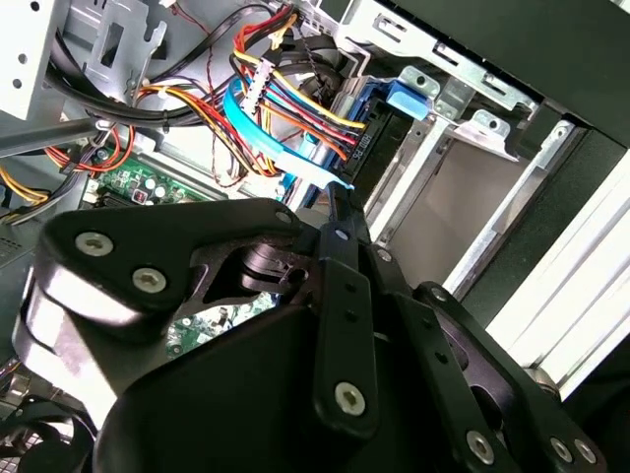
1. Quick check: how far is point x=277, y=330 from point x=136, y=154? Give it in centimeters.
28.5cm
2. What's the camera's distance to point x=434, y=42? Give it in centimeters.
14.2cm
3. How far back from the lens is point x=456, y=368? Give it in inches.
3.3in
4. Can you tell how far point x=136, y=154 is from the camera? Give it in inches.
12.5in
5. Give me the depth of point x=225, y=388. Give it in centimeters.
6.6cm
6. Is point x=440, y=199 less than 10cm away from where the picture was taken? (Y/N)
N
